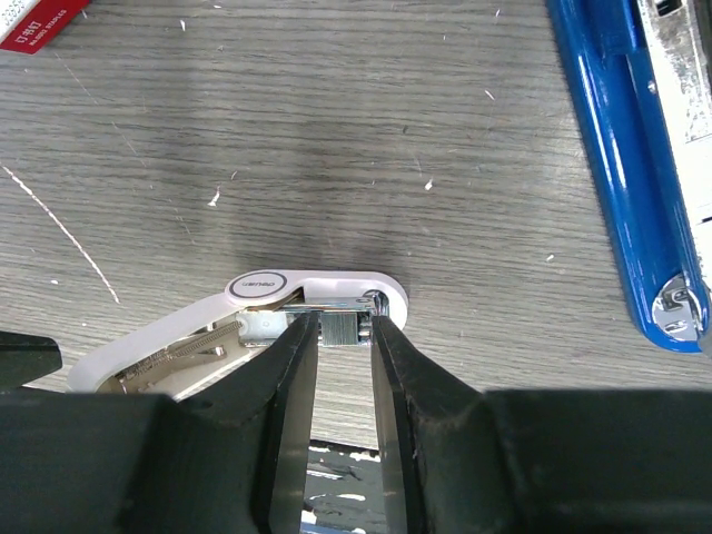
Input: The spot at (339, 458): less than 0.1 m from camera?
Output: No.
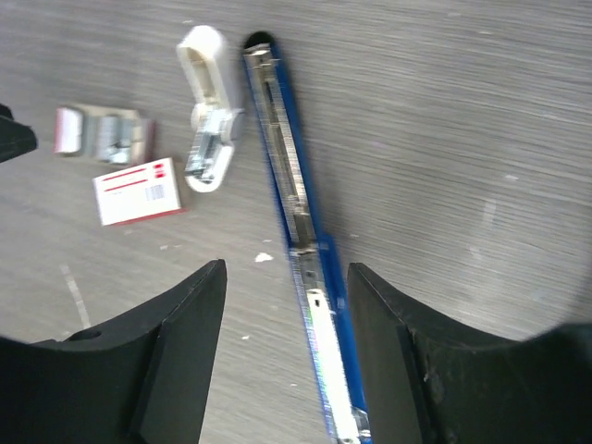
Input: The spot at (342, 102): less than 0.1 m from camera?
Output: No.
